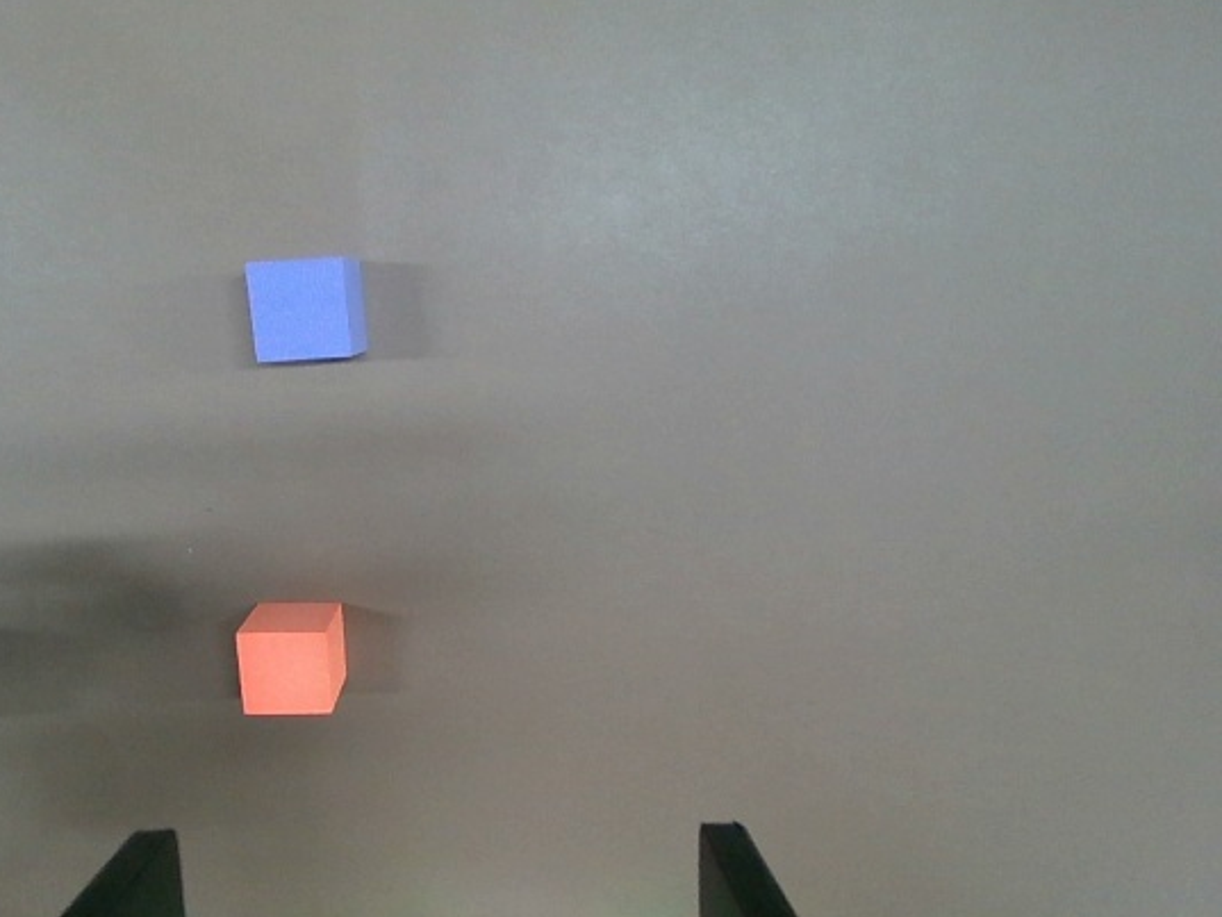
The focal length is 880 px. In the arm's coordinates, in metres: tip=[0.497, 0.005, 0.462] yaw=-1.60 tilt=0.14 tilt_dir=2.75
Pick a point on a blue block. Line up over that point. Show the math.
Blue block: pixel (308, 317)
Spot straight below the gripper: (509, 444)
Error right in the picture ≈ -0.120 m
Error up in the picture ≈ 0.089 m
Picture right, in the arm's axes = (cos(yaw), sin(yaw)) = (cos(-1.60), sin(-1.60)) = (-0.029, -1.000)
Picture up, in the arm's axes = (-sin(yaw), cos(yaw)) = (1.000, -0.029)
Move = error right × picture right + error up × picture up = -0.120 × (-0.029, -1.000) + 0.089 × (1.000, -0.029) = (0.092, 0.117) m
Target = tip + move = (0.497, 0.005) + (0.092, 0.117) = (0.589, 0.122) m
Distance to move = √(0.092² + 0.117²) = 0.149 m
Lined up to begin with (within 0.02 m)? 0.149 ≥ 0.02, so no
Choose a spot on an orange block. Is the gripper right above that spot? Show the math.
Orange block: pixel (290, 642)
Spot straight below the gripper: (509, 444)
Error right in the picture ≈ -0.147 m
Error up in the picture ≈ -0.124 m
Picture right, in the arm's axes = (cos(yaw), sin(yaw)) = (cos(-1.60), sin(-1.60)) = (-0.029, -1.000)
Picture up, in the arm's axes = (-sin(yaw), cos(yaw)) = (1.000, -0.029)
Move = error right × picture right + error up × picture up = -0.147 × (-0.029, -1.000) + (-0.124) × (1.000, -0.029) = (-0.120, 0.151) m
Target = tip + move = (0.497, 0.005) + (-0.120, 0.151) = (0.377, 0.156) m
Distance to move = √((-0.120)² + 0.151²) = 0.193 m
Lined up (within 0.02 m)? 0.193 ≥ 0.02, so no
